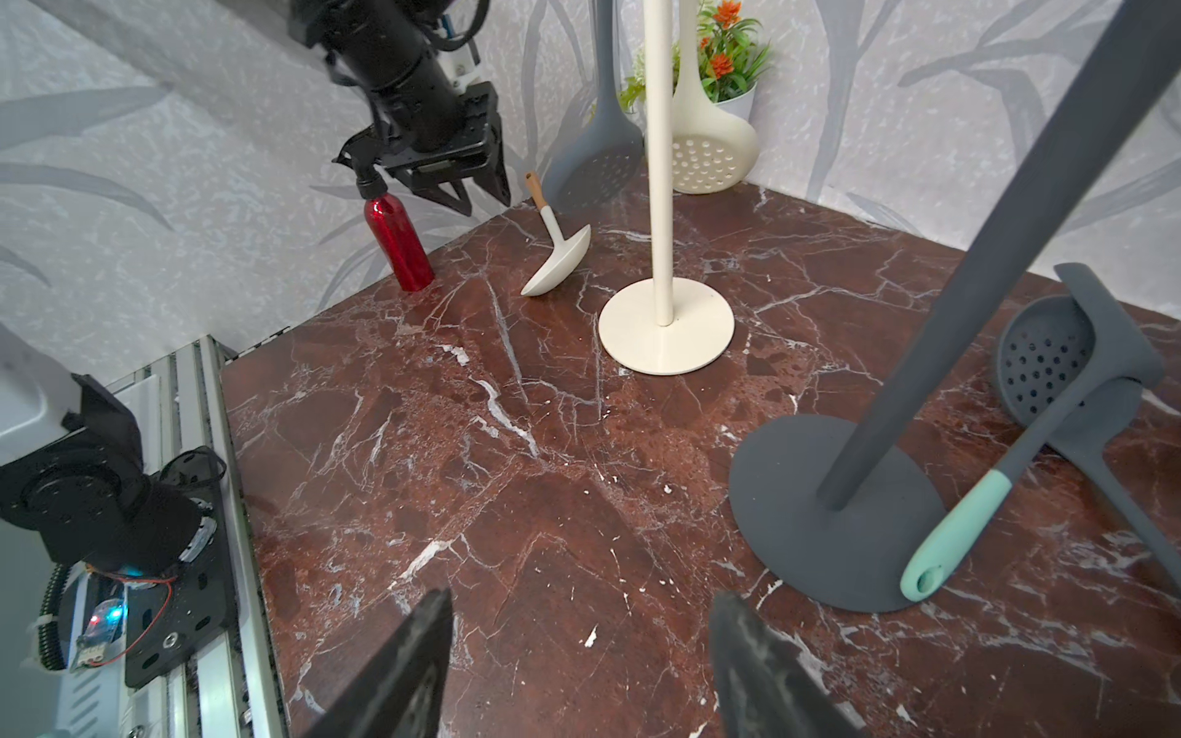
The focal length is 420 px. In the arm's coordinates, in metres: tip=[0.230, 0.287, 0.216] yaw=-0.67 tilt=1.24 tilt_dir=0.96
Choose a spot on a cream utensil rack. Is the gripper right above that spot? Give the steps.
Cream utensil rack: pixel (659, 160)
Going straight down, the gripper lands at: (634, 728)
Error right in the picture ≈ 0.057 m
Error up in the picture ≈ 0.307 m
Picture right, in the arm's axes = (cos(yaw), sin(yaw)) = (cos(-0.67), sin(-0.67)) = (0.784, -0.621)
Picture up, in the arm's axes = (-sin(yaw), cos(yaw)) = (0.621, 0.784)
Move = error right · picture right + error up · picture up = 0.057 · (0.784, -0.621) + 0.307 · (0.621, 0.784) = (0.235, 0.205) m
Target = tip + move = (0.230, 0.287) + (0.235, 0.205) = (0.465, 0.492) m
Distance to move = √(0.235² + 0.205²) = 0.312 m
Lined up (within 0.02 m)? 0.312 ≥ 0.02, so no
